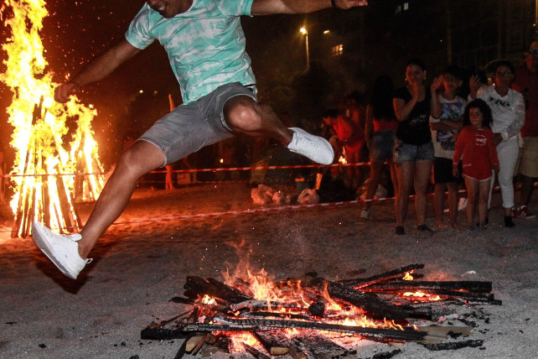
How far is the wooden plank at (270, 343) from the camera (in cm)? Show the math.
Opposite edges: (253, 333), (288, 353)
Real size ≈ 25.3 cm
Size in the image = sqrt((288 - 253)^2 + (353 - 333)^2) = 40 px
Focal length ≈ 500 px
Distance = focal length * real size / size in the image = 500 * 25.3 / 40 = 316.2 cm
